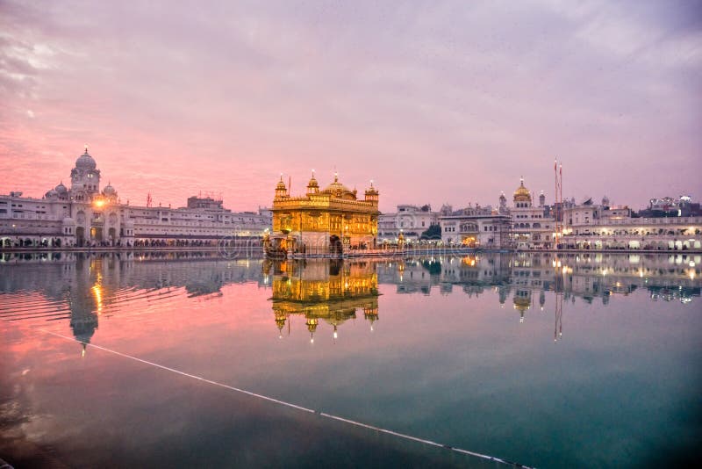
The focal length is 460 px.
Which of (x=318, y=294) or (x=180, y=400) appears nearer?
(x=180, y=400)

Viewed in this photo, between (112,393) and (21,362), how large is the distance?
3.02 meters

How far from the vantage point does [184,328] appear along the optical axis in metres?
12.0

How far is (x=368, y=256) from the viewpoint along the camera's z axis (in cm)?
5956

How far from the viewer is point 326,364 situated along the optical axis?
28.7ft

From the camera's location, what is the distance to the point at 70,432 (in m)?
5.78

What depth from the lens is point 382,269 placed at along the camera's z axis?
36219 millimetres

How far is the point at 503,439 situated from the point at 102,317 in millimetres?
11754

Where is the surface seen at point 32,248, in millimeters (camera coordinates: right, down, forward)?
(-47106, 2014, 68625)

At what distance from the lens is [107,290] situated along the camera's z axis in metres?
19.6

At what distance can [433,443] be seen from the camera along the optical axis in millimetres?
5512

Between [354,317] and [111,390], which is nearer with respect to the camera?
[111,390]

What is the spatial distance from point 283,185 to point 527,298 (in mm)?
43153

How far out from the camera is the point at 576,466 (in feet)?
16.5

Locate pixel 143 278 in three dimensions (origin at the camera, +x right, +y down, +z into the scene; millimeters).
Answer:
(-11399, 2434, 25453)

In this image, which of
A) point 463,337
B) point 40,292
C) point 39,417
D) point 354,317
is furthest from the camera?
point 40,292

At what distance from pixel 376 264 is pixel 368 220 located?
2349 cm

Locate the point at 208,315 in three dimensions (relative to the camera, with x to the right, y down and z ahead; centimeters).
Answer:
(-434, 247, 1409)

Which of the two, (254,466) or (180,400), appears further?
(180,400)

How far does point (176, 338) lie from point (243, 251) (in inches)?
2698

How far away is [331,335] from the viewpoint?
37.2ft

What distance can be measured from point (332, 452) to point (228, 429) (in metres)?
1.45

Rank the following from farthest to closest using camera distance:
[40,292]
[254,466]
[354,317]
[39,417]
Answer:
[40,292] > [354,317] > [39,417] > [254,466]
